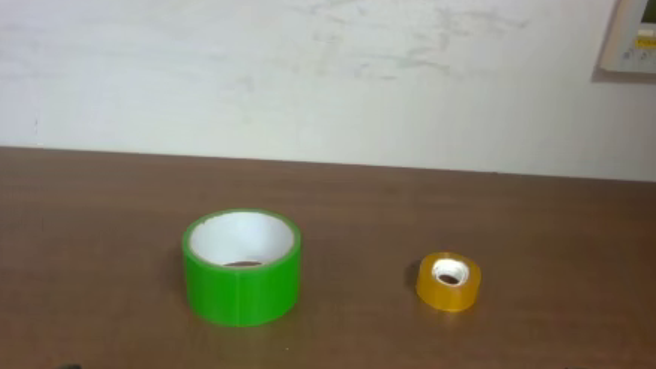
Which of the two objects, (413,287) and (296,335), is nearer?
(296,335)

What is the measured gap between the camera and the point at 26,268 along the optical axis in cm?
39.8

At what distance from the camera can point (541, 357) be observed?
341 millimetres

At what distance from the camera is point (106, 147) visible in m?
0.629

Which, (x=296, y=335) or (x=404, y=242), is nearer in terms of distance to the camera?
(x=296, y=335)

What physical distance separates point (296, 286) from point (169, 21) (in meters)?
0.362

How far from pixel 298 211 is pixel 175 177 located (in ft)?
0.539

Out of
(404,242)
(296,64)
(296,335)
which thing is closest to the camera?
(296,335)

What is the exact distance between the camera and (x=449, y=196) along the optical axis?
573 millimetres

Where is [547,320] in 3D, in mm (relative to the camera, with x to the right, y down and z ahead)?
(175, 108, 379)

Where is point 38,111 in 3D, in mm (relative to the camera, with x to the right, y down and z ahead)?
(-363, -91, 607)

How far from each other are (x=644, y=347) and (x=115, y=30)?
0.609m

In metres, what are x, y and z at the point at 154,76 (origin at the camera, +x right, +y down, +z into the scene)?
(-0.209, -0.129, 0.592)

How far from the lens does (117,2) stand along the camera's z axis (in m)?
0.556

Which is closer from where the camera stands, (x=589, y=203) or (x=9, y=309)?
(x=9, y=309)

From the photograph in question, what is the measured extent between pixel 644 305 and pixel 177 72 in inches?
21.35

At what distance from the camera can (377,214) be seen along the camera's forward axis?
51.9 centimetres

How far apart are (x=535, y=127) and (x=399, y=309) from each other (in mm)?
364

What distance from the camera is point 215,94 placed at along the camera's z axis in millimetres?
602

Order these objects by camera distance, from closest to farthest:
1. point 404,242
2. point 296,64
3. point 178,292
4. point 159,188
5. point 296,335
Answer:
point 296,335 → point 178,292 → point 404,242 → point 159,188 → point 296,64

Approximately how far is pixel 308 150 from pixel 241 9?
186 mm

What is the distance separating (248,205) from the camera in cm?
51.9

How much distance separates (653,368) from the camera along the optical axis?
33.9 centimetres
